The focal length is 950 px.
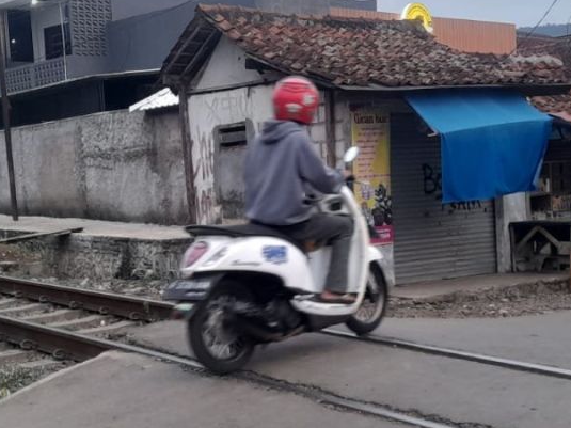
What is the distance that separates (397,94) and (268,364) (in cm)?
649

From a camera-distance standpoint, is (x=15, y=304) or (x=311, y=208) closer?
(x=311, y=208)

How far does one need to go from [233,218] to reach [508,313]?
5.95 meters

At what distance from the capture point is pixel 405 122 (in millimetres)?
13520

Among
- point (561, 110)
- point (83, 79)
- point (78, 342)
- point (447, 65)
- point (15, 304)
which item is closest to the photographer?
point (78, 342)

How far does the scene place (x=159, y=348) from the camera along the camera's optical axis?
7.92 m

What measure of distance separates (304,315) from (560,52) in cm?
2606

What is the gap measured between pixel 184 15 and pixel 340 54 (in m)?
14.9

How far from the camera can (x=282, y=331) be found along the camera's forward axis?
699 centimetres

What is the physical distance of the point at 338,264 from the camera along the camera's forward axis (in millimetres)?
7328

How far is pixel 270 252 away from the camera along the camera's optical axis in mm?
6670

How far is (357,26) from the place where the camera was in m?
15.6

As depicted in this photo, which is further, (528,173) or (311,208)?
(528,173)

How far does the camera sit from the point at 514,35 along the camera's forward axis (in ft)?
104

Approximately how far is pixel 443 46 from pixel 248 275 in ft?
31.7

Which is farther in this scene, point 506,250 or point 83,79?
point 83,79

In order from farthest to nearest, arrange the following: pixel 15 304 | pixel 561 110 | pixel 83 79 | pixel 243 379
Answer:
pixel 83 79
pixel 561 110
pixel 15 304
pixel 243 379

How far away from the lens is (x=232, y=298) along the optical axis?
6799mm

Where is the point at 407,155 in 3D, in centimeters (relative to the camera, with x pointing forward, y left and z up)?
(1361, -175, 84)

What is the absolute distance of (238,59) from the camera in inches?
574

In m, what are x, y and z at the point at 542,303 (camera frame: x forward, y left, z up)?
(12.00, -3.28, -1.14)

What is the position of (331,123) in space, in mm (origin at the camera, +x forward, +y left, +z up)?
(12610, -611, 1201)

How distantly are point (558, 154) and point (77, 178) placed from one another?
10.8 metres
